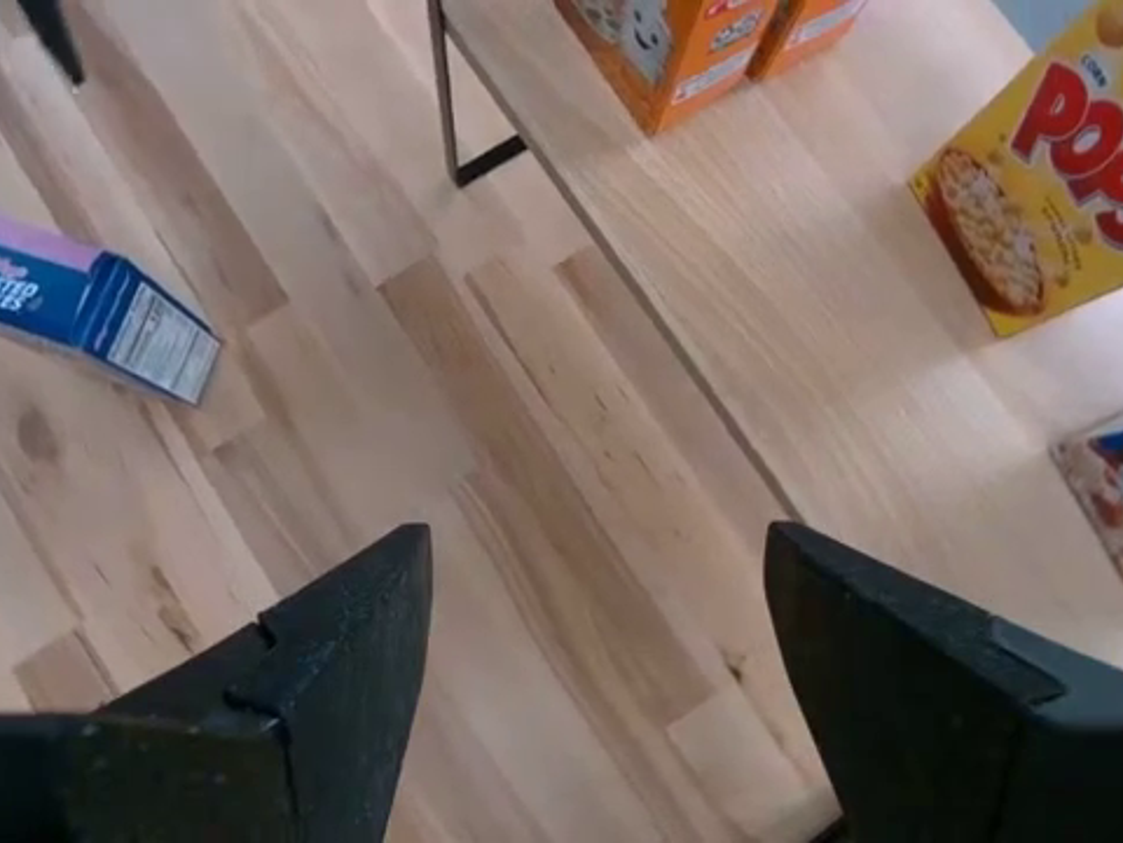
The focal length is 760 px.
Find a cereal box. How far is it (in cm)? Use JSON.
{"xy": [45, 289], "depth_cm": 29.5}
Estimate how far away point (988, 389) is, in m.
0.283
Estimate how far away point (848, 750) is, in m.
0.083
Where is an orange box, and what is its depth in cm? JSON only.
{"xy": [670, 45], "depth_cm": 24.5}
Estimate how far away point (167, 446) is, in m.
0.410
